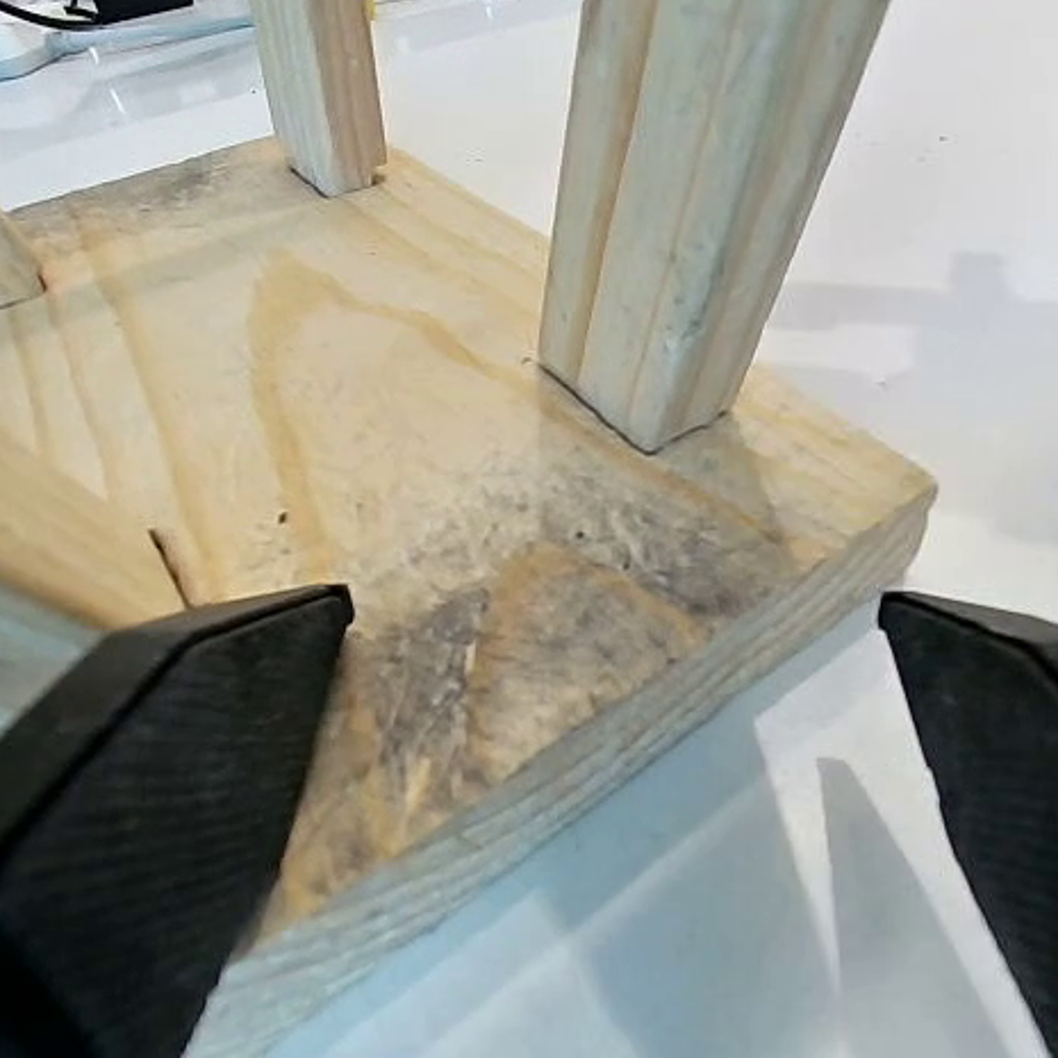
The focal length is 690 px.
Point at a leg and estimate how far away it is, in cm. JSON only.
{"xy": [697, 194], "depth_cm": 9.7}
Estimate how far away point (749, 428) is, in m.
0.126
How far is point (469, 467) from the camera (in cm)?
12.2
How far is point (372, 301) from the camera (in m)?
0.161
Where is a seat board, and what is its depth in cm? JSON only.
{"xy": [437, 538], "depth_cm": 11.1}
